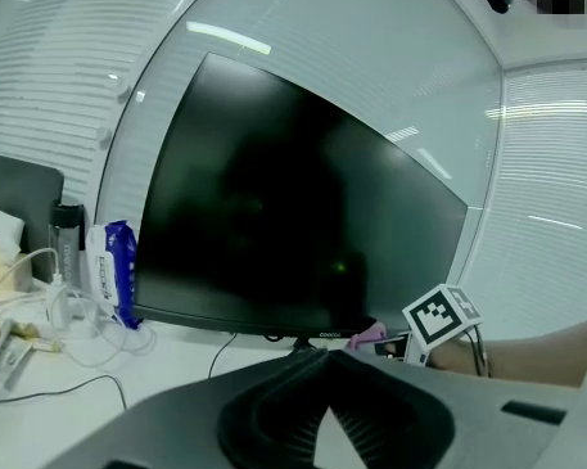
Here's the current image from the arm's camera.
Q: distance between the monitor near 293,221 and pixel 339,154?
12.0 centimetres

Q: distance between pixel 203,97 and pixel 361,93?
40.4 centimetres

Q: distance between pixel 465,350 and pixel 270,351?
36.0 centimetres

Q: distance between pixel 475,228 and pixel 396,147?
77.5 centimetres

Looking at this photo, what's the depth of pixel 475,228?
67.3 centimetres

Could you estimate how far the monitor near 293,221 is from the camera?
27.2 centimetres

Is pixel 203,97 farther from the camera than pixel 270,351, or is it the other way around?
pixel 270,351

